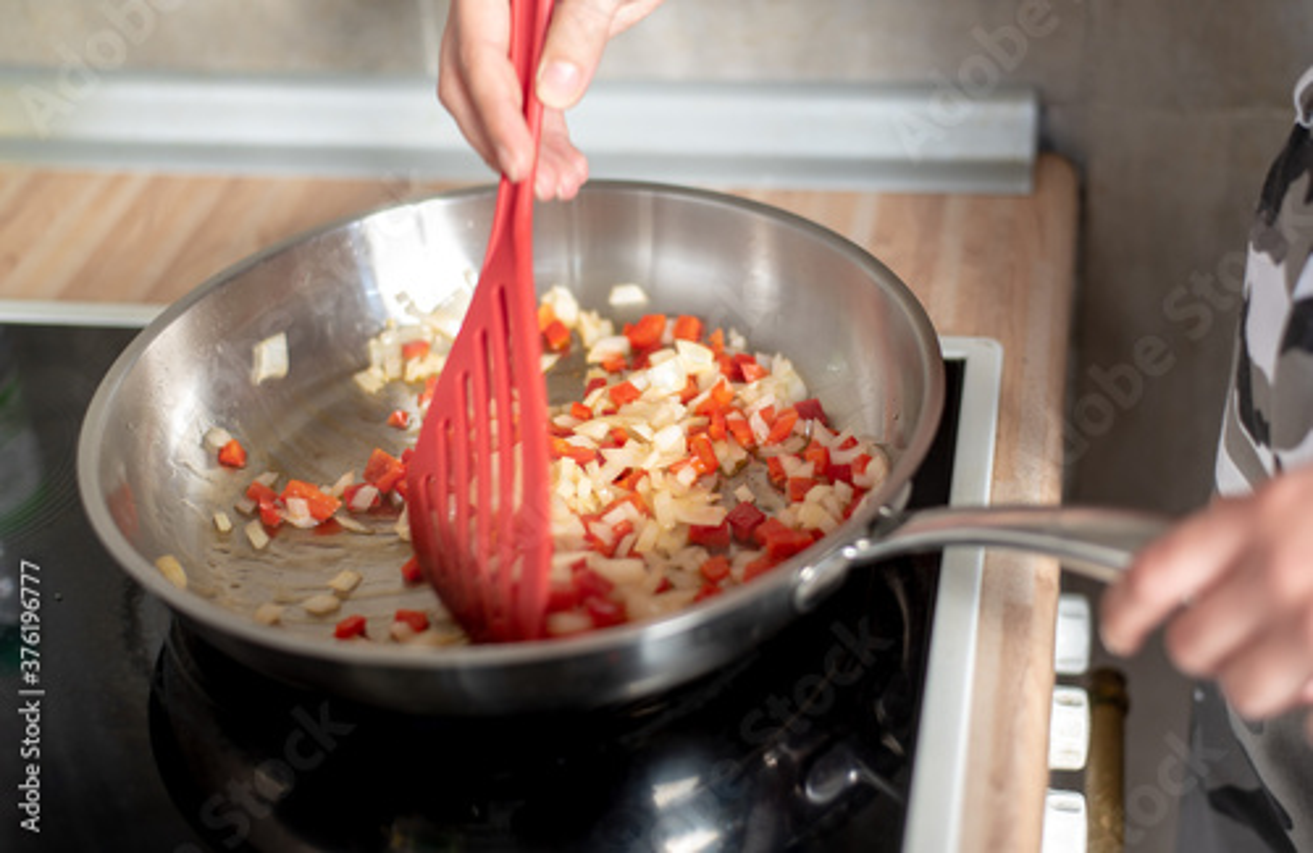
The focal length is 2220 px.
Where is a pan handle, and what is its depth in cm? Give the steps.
Pixel: (996, 531)
Edge pixels: (799, 573), (1169, 523)
Apparent span = √((1169 − 799)² + (573 − 523)²) = 373 px
True span ≈ 10.7 cm
Distance from the camera = focal length × true span / apparent span = 2220 × 10.7 / 373 = 63.7 cm
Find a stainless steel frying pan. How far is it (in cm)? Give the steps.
Pixel: (340, 434)
Edge pixels: (80, 465), (1151, 520)
Apparent span = √((1151 − 80)² + (520 − 465)²) = 1072 px
True span ≈ 40.2 cm
Distance from the camera = focal length × true span / apparent span = 2220 × 40.2 / 1072 = 83.2 cm
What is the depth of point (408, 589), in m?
0.777
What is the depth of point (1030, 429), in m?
0.833
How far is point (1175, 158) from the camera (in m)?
0.985
